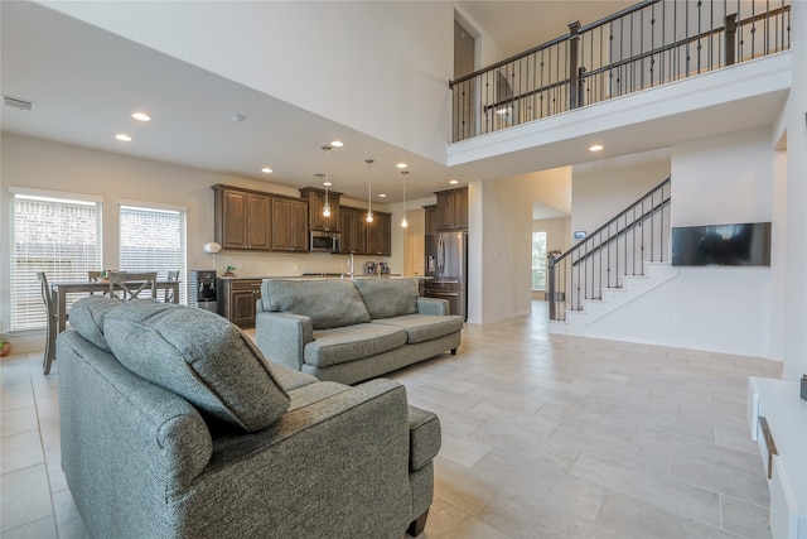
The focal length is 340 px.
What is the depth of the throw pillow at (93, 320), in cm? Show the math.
Edges: (115, 297), (100, 349)
Real span ~ 22.9 cm
Apparent span = sqrt((115 - 100)**2 + (349 - 297)**2) = 54 px
Distance from the camera = focal length * real span / apparent span = 340 * 22.9 / 54 = 144.2 cm
